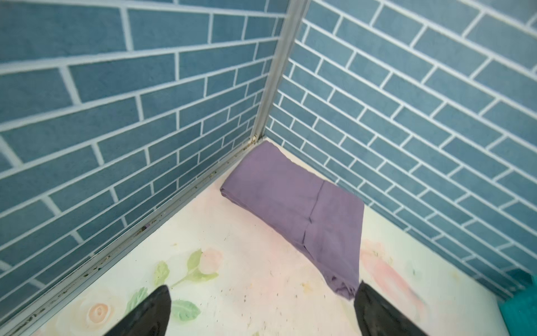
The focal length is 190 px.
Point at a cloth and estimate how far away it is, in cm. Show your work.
Pixel: (306, 208)
Edges: (245, 157), (359, 255)
Apparent size = √((359 - 245)² + (255 - 157)²) = 150 px
Physical size ≈ 36.7 cm
Distance = focal length · physical size / apparent size = 190 · 36.7 / 150 = 46.5 cm
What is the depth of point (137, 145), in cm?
28.3
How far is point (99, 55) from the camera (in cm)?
18.3
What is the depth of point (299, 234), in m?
0.429
